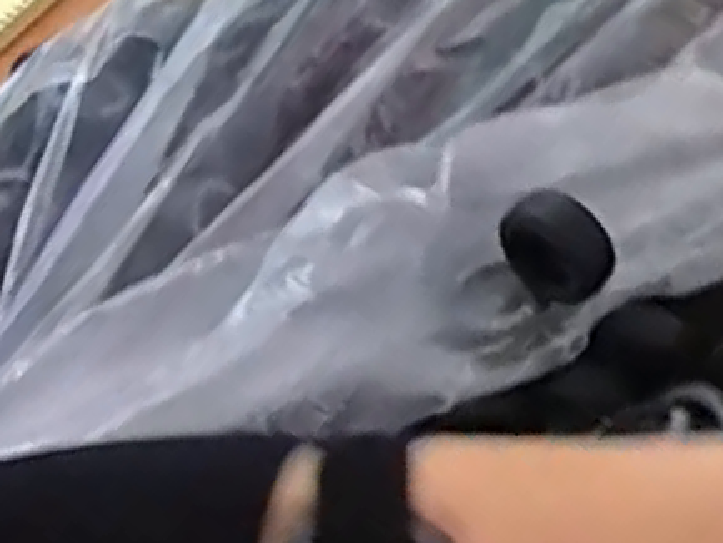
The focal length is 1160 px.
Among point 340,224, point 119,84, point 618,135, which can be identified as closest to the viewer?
point 340,224

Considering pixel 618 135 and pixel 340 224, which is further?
pixel 618 135

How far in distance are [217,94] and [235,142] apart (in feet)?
0.091

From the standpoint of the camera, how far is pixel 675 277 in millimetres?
513

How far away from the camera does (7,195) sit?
0.540 meters

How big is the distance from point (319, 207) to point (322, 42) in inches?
6.71

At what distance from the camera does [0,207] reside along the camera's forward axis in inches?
21.25

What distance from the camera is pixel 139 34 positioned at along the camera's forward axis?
55.6 centimetres

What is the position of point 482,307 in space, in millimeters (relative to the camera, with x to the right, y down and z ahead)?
(52, 15, 517)

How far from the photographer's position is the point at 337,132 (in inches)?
20.77

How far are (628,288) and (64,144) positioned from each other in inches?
10.33

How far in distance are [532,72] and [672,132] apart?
9.0 cm

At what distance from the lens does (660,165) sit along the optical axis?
506 millimetres

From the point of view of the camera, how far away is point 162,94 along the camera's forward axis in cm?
52.8

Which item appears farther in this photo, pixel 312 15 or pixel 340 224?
pixel 312 15

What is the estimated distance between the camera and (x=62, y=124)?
1.749 feet

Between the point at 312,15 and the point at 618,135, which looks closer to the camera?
the point at 618,135

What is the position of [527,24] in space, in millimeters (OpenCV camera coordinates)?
(82, -124, 585)

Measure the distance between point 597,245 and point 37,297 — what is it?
228 mm

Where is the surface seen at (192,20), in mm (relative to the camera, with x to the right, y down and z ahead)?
(-82, -122, 553)

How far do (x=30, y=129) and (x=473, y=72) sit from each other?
218mm

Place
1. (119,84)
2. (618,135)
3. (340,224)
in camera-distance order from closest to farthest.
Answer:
(340,224)
(618,135)
(119,84)

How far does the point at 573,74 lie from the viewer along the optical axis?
22.71 inches
